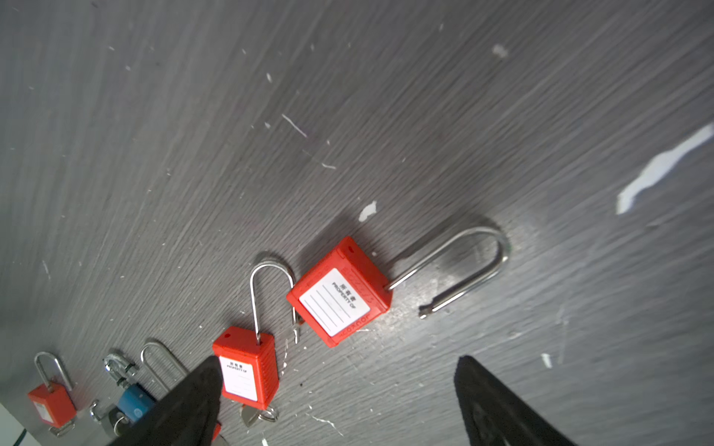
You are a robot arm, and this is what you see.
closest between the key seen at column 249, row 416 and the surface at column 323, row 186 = the surface at column 323, row 186
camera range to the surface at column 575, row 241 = 4 inches
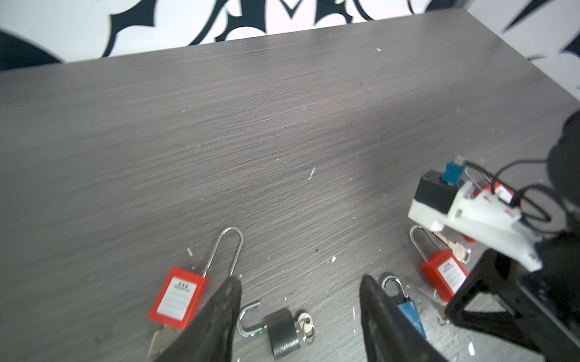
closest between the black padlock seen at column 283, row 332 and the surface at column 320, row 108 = the black padlock seen at column 283, row 332
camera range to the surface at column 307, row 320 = 9 inches
